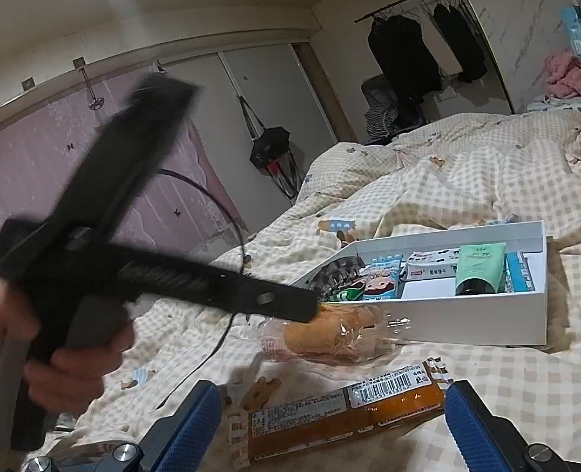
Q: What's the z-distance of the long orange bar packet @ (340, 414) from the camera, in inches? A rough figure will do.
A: about 6 in
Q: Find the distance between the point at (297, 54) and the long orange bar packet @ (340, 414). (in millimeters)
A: about 3081 mm
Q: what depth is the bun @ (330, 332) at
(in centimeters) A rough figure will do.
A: about 21 cm
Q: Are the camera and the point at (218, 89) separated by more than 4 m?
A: no
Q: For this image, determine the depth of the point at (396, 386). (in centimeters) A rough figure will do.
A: about 16 cm
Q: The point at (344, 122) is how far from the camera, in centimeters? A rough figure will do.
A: about 303 cm
